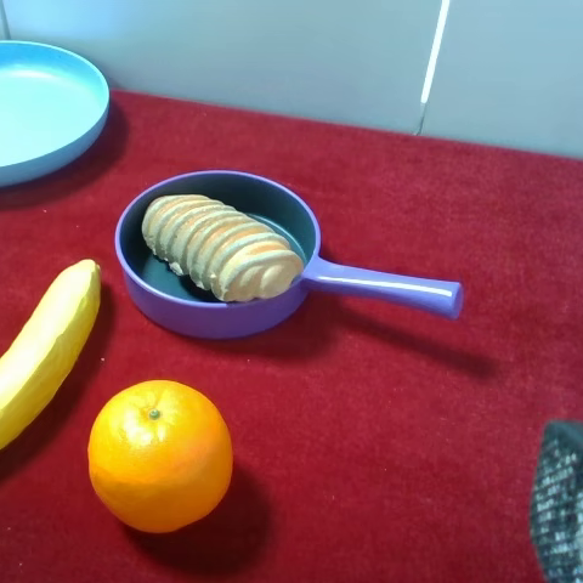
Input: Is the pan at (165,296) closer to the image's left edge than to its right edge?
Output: yes
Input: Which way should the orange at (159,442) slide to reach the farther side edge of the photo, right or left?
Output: right
